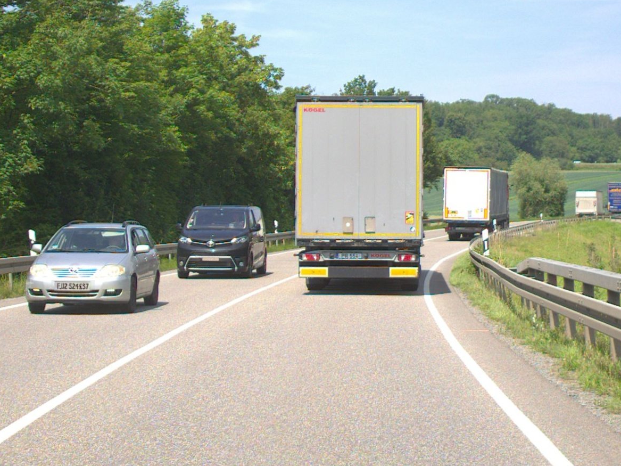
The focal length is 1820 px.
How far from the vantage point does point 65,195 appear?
60.4 meters

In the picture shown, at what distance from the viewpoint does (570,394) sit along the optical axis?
53.3ft

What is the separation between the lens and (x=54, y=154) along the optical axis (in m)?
60.9

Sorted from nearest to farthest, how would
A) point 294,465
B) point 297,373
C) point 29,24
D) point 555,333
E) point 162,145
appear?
point 294,465
point 297,373
point 555,333
point 29,24
point 162,145

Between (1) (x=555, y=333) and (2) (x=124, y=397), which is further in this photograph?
(1) (x=555, y=333)

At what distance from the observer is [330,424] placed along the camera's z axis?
13.7 meters

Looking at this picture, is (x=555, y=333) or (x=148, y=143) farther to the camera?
(x=148, y=143)

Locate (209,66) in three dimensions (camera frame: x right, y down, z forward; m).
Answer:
(-3.94, -6.49, 71.53)

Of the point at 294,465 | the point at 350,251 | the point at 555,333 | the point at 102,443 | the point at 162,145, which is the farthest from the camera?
the point at 162,145

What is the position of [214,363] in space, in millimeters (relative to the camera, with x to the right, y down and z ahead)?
(-1030, 1382, 19498)

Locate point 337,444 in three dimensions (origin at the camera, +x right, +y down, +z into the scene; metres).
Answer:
(0.19, 1.45, 12.60)

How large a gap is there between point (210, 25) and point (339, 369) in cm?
5494

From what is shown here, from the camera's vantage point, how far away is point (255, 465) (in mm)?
11527

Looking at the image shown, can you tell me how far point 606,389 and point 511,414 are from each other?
2202mm

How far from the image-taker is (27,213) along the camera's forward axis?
171ft

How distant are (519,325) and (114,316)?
6450 millimetres

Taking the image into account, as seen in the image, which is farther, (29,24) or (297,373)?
(29,24)

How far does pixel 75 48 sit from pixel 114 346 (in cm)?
3055

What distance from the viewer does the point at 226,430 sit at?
43.6ft

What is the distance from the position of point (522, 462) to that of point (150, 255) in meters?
19.1

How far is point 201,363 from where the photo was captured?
63.6 ft

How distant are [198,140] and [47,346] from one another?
49.6 metres

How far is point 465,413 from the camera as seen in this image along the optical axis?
14.7 metres
